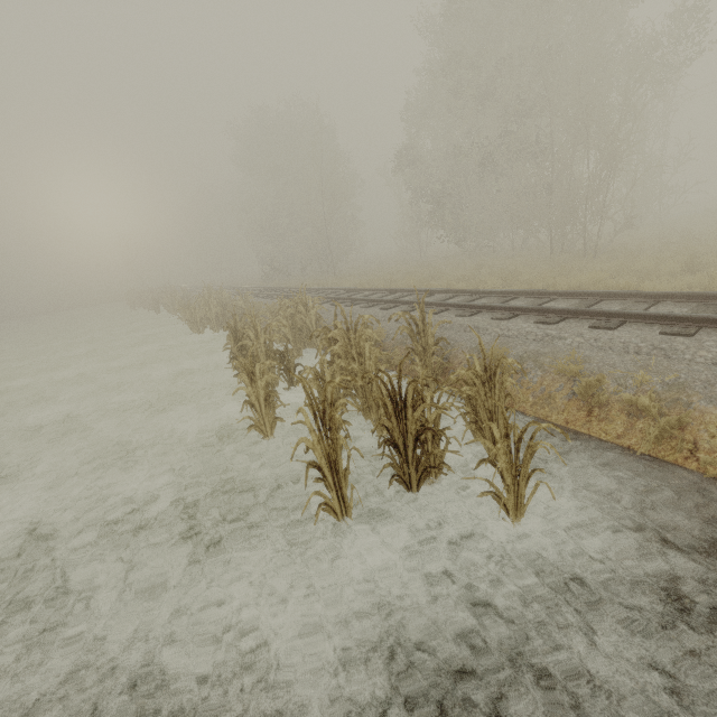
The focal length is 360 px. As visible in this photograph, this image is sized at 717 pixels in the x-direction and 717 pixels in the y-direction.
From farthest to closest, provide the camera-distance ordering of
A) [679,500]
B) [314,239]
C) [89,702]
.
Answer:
[314,239] > [679,500] > [89,702]

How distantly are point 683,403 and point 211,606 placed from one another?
562cm

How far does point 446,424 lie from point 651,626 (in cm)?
332

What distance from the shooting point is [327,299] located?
14336mm

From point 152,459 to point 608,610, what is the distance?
661 centimetres

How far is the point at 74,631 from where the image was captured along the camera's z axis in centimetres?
338

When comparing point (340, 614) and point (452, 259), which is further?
point (452, 259)

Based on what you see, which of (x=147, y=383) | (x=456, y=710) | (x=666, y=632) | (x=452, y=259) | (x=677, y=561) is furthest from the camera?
(x=452, y=259)

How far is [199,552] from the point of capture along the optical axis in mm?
4082

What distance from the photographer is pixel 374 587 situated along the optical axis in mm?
3305

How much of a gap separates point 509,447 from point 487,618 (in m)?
1.37

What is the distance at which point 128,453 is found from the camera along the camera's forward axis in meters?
6.73

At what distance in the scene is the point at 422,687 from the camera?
99.5 inches

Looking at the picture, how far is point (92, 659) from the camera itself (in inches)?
122

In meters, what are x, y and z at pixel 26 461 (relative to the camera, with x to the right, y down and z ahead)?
(-6.56, 2.03, 7.08)

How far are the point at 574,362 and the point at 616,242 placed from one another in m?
17.2

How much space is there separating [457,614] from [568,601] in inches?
35.1

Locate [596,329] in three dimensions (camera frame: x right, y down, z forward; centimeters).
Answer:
(412, -49, 620)

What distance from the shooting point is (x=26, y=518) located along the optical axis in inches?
206

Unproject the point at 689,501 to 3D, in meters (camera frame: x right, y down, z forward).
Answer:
(3.24, 1.40, 3.50)

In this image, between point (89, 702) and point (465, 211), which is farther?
point (465, 211)

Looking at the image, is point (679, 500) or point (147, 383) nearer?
point (679, 500)
